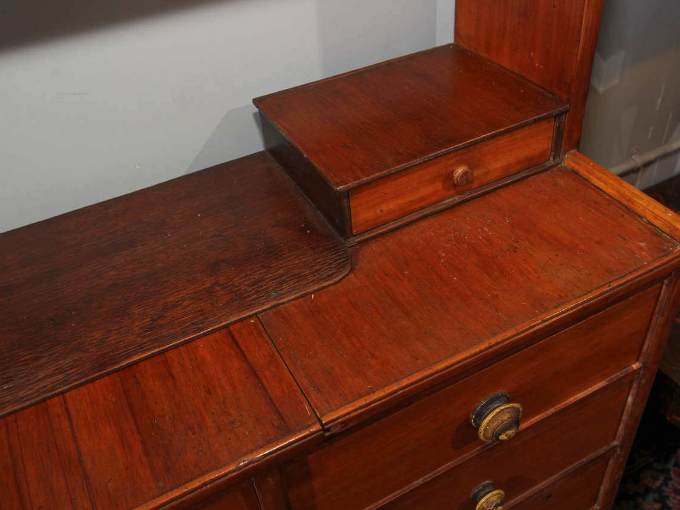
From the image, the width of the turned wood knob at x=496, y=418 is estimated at 4.7 centimeters.
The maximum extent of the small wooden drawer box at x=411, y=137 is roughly 31.4 centimeters.
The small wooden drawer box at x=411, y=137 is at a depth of 90.1 centimeters.
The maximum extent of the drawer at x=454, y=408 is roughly 40.6 centimeters.
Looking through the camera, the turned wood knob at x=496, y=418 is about 84.5 centimeters away.
